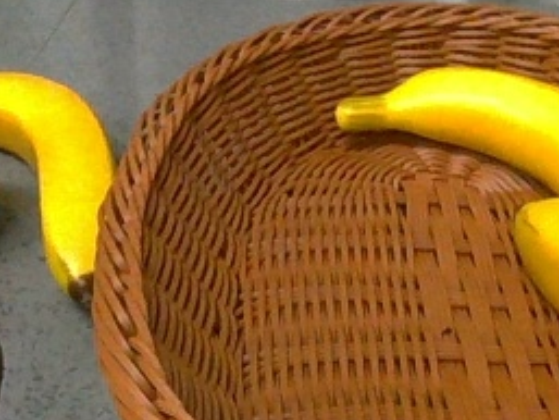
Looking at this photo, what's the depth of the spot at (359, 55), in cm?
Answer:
about 42.1 centimetres
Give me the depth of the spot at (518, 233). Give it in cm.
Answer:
about 33.8 centimetres
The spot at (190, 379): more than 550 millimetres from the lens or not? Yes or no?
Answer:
no
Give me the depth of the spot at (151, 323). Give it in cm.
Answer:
about 24.7 centimetres
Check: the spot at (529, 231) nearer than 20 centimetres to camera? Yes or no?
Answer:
no
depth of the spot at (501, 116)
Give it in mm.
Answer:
about 389 millimetres
